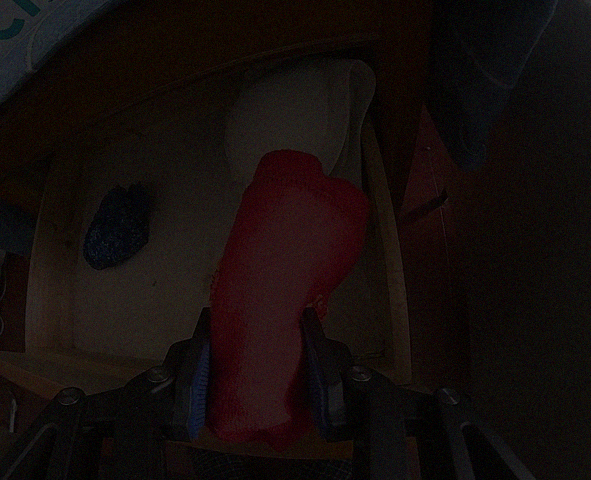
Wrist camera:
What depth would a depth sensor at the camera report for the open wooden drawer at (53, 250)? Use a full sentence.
The distance from the camera to the open wooden drawer at (53, 250) is 27.6 cm.

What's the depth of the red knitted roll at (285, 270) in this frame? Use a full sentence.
The range from the camera to the red knitted roll at (285, 270) is 10.2 cm.

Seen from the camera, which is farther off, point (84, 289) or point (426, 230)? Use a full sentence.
Measured from the camera, the farther of point (84, 289) and point (426, 230) is point (426, 230).

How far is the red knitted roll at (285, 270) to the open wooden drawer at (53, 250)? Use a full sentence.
A string stretched from the red knitted roll at (285, 270) to the open wooden drawer at (53, 250) would measure 33.1 cm.

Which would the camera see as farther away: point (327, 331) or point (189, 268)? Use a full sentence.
Of point (327, 331) and point (189, 268), the camera is farther from point (189, 268).

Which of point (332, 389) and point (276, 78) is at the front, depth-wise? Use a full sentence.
Comparing how far point (332, 389) and point (276, 78) are from the camera, the nearer is point (332, 389).

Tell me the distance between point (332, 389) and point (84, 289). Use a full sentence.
Measured point to point, point (332, 389) and point (84, 289) are 34.6 cm apart.

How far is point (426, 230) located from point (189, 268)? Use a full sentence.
Between point (426, 230) and point (189, 268), the distance is 40.5 cm.

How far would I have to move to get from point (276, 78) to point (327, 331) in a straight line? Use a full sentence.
In the real scene, point (276, 78) and point (327, 331) are separated by 19.7 cm, point to point.

